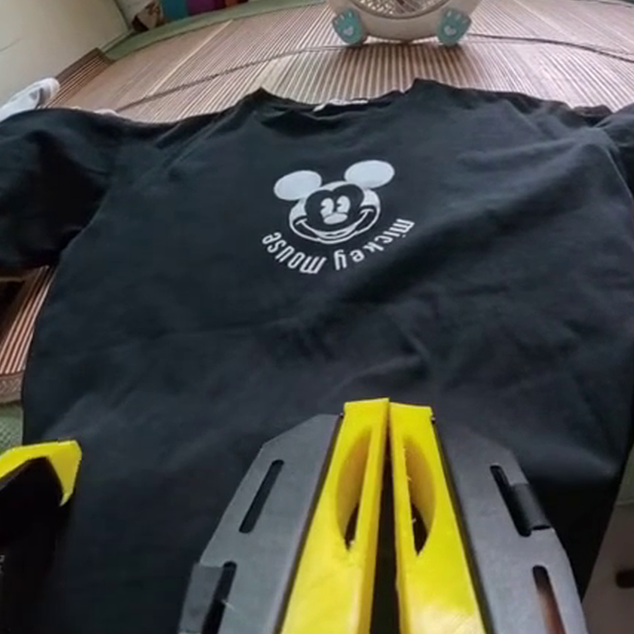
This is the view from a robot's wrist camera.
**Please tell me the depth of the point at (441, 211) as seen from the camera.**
41.5cm

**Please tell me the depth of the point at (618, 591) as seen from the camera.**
56.5cm

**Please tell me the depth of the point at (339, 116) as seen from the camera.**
59.2cm

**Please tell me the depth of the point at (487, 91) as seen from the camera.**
58.5cm

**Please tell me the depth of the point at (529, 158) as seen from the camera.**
44.2cm

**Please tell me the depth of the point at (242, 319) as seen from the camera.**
39.6cm

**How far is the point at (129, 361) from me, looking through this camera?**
39.7cm

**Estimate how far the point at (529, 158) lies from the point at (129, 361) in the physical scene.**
48.7cm

